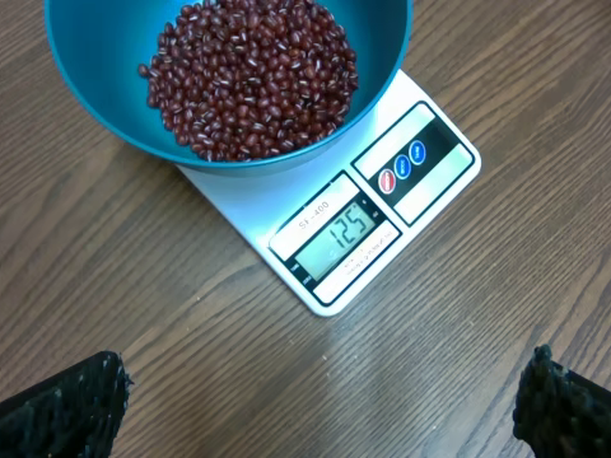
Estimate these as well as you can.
The side offset from the fingertips to the beans works out to 42 mm left.
The hand-frame displacement from the fingertips to the bowl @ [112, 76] is 115 mm left, 50 mm up and 161 mm forward.
The display is located 167 mm from the end effector's fingertips.
Only counting the approach direction, the beans are forward of the fingertip plane by 179 mm.
In the wrist camera image, the vertical offset of the beans from the gripper's pointing line is 51 mm up.
Aligning the TCP with the scale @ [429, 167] requires a shift to the right.
